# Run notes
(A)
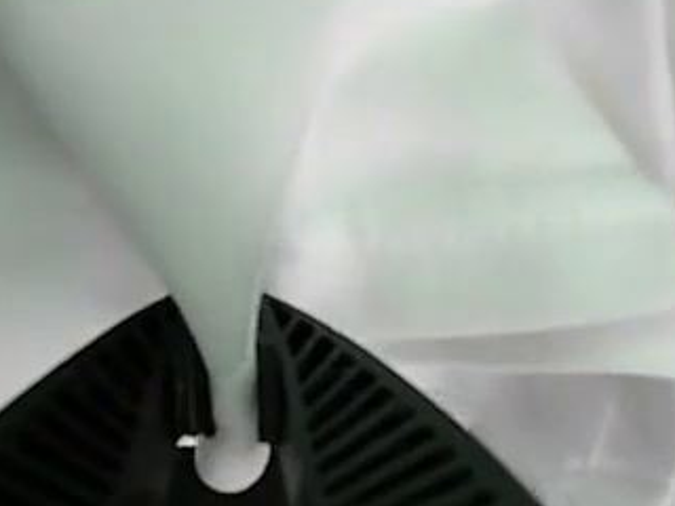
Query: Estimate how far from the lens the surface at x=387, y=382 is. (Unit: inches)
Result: 4.3
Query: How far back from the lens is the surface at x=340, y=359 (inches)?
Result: 4.4
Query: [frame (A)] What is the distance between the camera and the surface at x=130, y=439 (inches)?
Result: 4.0
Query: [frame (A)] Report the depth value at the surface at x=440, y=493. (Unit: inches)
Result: 3.8
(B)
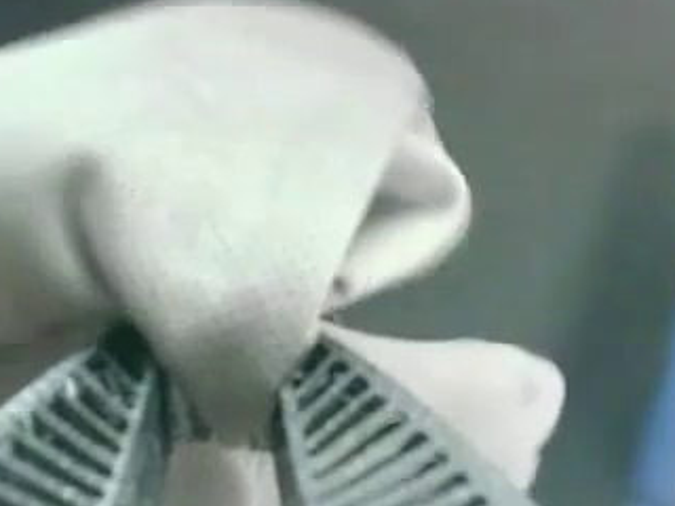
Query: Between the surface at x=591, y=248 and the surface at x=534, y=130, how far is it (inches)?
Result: 1.9
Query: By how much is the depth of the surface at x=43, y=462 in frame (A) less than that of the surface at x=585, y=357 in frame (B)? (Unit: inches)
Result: 9.8
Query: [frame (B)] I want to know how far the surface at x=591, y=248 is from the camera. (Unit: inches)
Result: 14.1
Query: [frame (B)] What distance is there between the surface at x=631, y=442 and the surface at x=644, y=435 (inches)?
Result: 0.6
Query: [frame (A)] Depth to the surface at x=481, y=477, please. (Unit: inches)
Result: 3.8
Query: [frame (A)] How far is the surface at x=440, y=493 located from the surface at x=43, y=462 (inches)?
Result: 1.6
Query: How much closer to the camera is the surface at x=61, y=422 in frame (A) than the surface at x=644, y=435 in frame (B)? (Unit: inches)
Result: 8.8
